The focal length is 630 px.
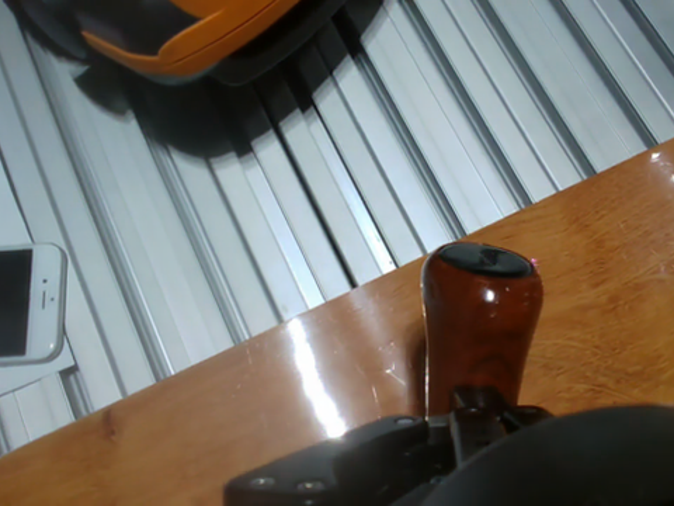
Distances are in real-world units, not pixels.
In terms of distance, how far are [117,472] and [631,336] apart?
285 millimetres

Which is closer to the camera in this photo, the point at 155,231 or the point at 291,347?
the point at 291,347

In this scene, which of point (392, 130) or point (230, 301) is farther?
point (392, 130)

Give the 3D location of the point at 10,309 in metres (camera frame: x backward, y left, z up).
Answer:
(-0.355, 0.177, -0.031)

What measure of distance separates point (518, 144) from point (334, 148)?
11.3 centimetres

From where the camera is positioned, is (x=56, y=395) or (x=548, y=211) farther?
(x=548, y=211)

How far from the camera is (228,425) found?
33.9 cm

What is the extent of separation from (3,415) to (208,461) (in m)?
0.112

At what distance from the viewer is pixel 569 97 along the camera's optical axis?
0.396 meters

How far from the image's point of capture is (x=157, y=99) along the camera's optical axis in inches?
15.77

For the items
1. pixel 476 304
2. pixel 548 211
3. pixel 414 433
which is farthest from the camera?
pixel 548 211

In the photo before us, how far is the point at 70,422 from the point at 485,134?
0.287 m

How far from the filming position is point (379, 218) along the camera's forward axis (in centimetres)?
37.5

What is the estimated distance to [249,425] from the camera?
0.339 metres

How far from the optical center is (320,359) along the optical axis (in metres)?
0.348

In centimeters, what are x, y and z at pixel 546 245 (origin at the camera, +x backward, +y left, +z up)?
(-36.5, -12.2, 0.5)

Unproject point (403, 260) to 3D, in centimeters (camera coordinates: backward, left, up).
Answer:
(-36.7, -3.9, -0.4)

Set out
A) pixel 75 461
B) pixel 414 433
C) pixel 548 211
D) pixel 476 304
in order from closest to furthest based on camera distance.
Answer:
pixel 414 433, pixel 476 304, pixel 75 461, pixel 548 211

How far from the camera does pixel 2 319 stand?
1.161 ft

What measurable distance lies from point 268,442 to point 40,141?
0.742 feet

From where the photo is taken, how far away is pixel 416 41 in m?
0.410

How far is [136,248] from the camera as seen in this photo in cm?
37.2

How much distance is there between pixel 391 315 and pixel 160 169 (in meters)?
0.163
